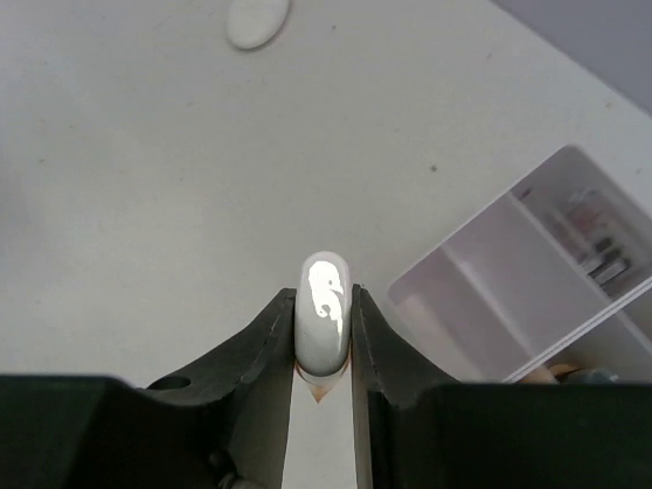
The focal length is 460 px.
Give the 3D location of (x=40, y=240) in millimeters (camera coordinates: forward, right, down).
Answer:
(414, -254, -3)

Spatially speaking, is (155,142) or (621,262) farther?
(155,142)

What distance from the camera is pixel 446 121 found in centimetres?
45.7

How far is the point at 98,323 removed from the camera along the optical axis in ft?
1.253

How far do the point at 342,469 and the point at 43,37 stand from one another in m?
0.541

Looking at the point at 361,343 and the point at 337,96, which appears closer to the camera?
the point at 361,343

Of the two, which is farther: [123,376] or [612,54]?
[612,54]

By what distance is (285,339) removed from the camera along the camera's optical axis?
0.108 metres

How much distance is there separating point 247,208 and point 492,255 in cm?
21.9

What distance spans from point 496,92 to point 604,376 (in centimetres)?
31.4

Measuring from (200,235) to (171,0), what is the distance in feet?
1.010

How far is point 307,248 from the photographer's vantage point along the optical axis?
1.329ft

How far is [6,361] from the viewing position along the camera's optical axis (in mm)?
371

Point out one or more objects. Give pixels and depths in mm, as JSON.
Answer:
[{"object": "box", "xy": [484, 301], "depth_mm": 296}]

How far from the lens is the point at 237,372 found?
0.269 ft

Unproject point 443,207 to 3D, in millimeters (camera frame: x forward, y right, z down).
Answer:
(418, 108, -34)

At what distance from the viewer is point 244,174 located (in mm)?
437

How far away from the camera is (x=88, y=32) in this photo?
0.517 meters
